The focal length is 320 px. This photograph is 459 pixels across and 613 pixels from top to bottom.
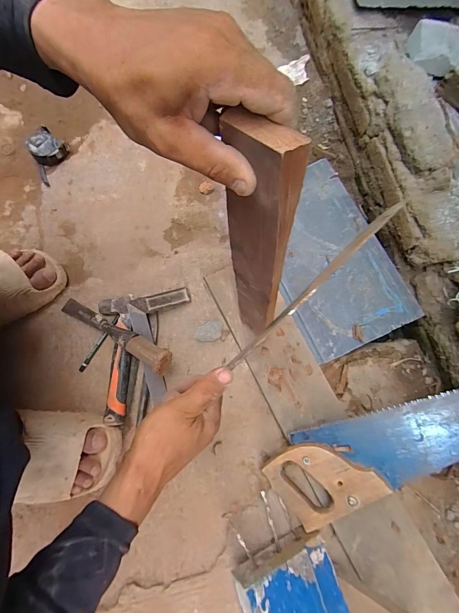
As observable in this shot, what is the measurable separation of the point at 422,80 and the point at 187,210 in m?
0.458

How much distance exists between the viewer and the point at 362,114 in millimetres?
600

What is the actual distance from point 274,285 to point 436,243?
13.78 inches

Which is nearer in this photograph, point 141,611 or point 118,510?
point 118,510

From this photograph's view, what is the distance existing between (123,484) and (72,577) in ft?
0.228

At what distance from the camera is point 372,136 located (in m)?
0.587

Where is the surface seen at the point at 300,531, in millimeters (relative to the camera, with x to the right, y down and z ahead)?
(107, 341, 523)

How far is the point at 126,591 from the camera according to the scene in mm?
512

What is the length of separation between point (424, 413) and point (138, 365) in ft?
1.444

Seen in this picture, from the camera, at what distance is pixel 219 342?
0.572 m

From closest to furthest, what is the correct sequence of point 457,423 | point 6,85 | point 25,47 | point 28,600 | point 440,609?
point 25,47, point 28,600, point 457,423, point 440,609, point 6,85

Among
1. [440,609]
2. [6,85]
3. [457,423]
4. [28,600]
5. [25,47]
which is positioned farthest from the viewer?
[6,85]

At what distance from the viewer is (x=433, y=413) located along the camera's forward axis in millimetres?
474

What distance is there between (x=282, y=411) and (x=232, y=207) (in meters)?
0.384

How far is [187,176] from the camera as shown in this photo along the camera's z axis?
650 mm

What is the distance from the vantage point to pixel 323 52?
0.672 m

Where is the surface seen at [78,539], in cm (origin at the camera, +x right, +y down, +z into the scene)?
(-12.8, 19.3, 27.5)

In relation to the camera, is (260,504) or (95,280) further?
(95,280)

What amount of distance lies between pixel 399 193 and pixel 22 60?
55.6 centimetres

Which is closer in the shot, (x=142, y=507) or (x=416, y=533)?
(x=142, y=507)

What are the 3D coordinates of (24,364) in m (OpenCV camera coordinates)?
(-0.357, 0.099, 0.545)

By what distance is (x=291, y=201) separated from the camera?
0.703 feet

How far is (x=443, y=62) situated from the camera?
56.3cm
